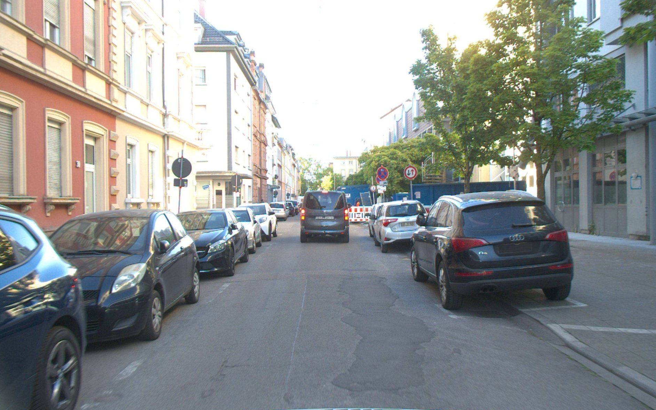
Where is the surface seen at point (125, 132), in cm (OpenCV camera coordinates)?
(-673, -229, 1863)

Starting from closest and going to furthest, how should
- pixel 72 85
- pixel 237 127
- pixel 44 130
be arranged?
pixel 44 130 → pixel 72 85 → pixel 237 127

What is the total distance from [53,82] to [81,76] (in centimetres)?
212

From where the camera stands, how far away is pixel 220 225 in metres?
12.9

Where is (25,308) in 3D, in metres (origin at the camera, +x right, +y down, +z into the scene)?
(-1.96, 0.64, 3.65)

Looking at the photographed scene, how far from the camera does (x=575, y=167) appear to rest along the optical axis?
899 inches

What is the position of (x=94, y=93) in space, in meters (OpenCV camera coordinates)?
(-6.65, -3.03, 15.97)

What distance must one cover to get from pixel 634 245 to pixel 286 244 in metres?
11.1

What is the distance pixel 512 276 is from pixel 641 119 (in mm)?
10779

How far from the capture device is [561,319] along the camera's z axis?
282 inches

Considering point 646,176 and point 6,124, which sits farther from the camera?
point 646,176

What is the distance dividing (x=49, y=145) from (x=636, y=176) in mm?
17292

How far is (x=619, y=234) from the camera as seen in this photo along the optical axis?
19.4 metres

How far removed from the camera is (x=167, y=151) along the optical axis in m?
23.4

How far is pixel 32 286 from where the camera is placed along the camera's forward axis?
12.7 ft

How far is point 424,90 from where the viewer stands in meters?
22.9

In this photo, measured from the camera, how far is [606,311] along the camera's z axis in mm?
7506

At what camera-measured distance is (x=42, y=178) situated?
1299cm

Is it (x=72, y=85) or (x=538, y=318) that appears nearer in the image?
(x=538, y=318)

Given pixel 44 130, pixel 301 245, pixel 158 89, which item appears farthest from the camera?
pixel 158 89

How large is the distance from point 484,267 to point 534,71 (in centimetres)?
985

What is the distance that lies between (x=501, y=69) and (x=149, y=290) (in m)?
11.4

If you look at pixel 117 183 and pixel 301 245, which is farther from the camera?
pixel 301 245
